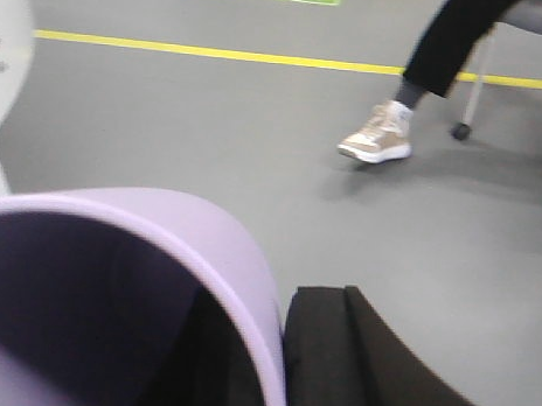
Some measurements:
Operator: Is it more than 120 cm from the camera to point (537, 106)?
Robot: yep
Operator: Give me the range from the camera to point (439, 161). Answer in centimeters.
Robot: ~182.2 cm
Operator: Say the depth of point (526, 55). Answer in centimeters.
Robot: ~229.1 cm
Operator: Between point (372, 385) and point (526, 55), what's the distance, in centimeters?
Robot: ~250.6 cm
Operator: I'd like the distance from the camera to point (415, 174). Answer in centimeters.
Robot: ~177.5 cm
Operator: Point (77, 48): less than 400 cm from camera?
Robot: yep
